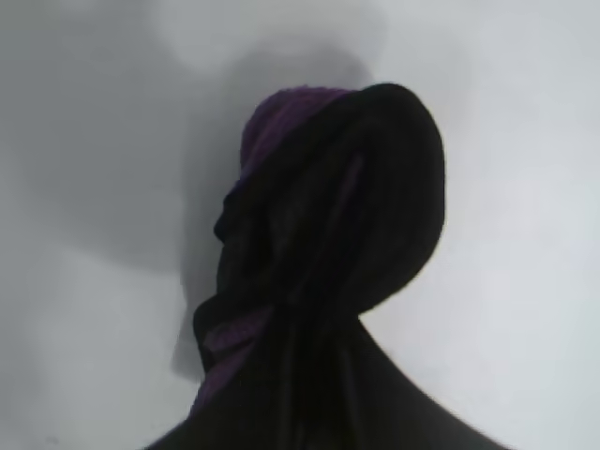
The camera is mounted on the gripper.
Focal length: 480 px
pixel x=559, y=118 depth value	0.157 m.
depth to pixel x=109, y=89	0.166 m.
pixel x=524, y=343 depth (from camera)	0.178 m.
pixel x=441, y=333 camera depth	0.179 m.
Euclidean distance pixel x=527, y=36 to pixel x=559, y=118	0.028 m.
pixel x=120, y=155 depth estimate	0.171 m.
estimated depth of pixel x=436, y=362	0.183 m.
